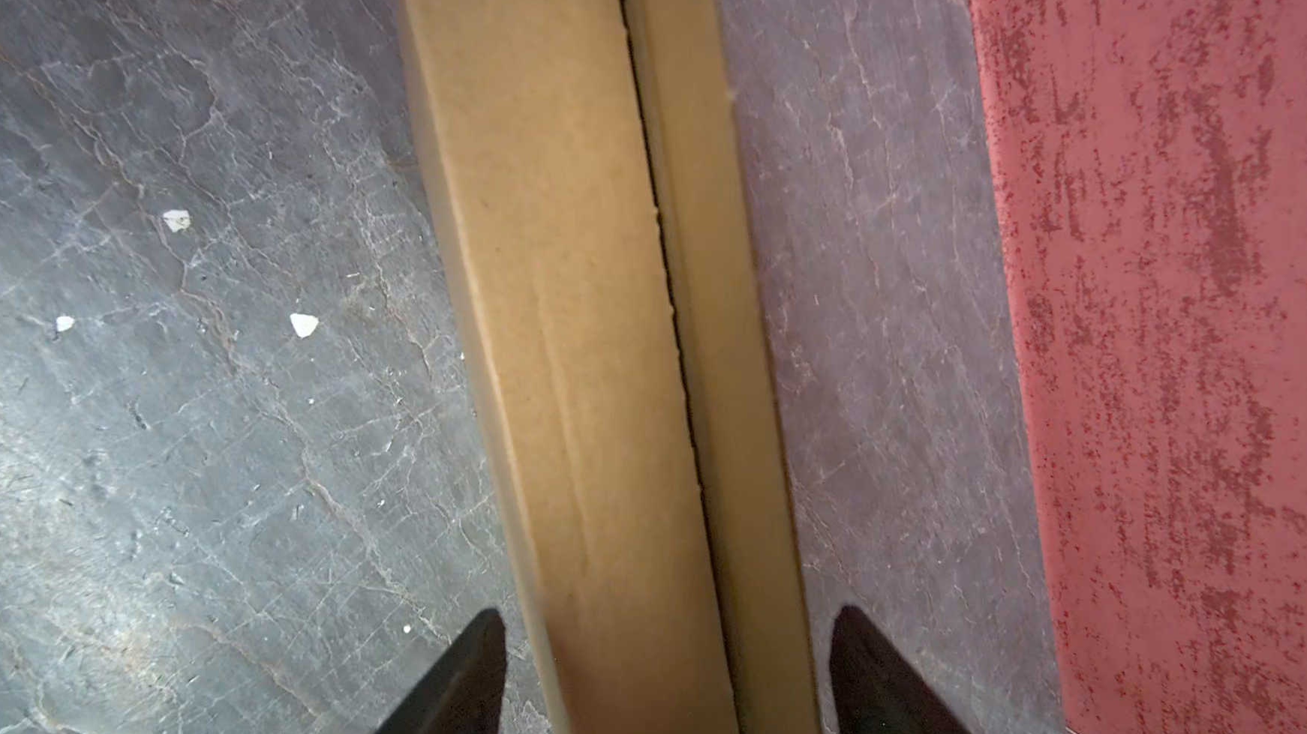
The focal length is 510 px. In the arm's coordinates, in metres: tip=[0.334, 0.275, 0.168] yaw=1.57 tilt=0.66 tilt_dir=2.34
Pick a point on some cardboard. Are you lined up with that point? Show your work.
Cardboard: at (512, 22)
Where the gripper would land, going straight down: (622, 605)
Gap right in the picture ≈ -0.022 m
Gap up in the picture ≈ 0.105 m
Picture right, in the arm's axes = (cos(yaw), sin(yaw)) = (cos(1.57), sin(1.57)) = (0.001, 1.000)
Picture up, in the arm's axes = (-sin(yaw), cos(yaw)) = (-1.000, 0.001)
Move = gap right × picture right + gap up × picture up = -0.022 × (0.001, 1.000) + 0.105 × (-1.000, 0.001) = (-0.105, -0.022) m
Goal = tip + move = (0.334, 0.275) + (-0.105, -0.022) = (0.229, 0.253) m
Distance to move = √((-0.105)² + (-0.022)²) = 0.107 m
Lined up (within 0.02 m)? 0.107 ≥ 0.02, so no
